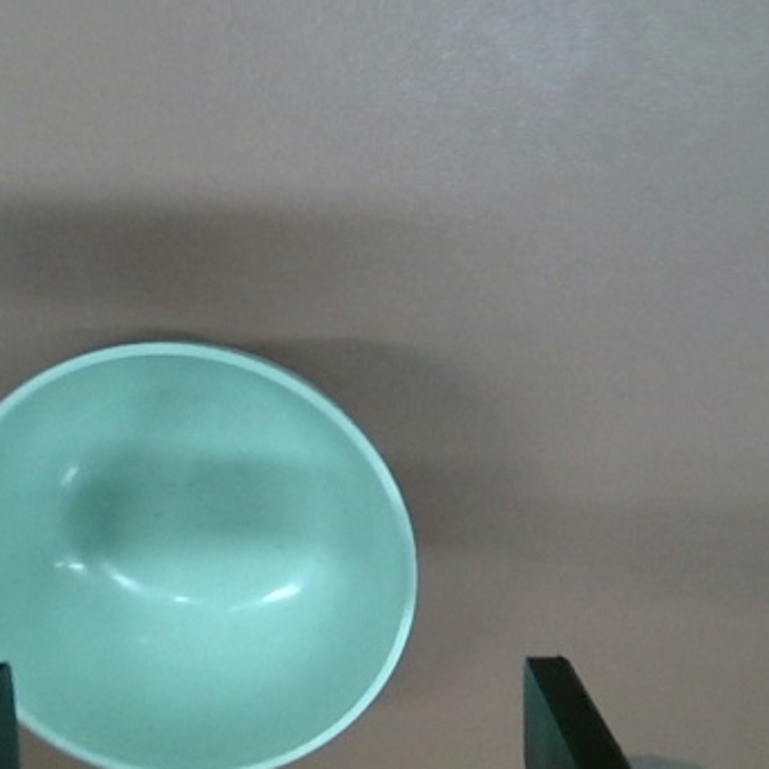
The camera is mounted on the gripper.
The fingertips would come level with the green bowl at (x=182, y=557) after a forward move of 0.125 m.
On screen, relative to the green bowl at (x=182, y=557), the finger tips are lower.
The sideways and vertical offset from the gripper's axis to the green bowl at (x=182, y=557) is 0.037 m to the left and 0.022 m down.
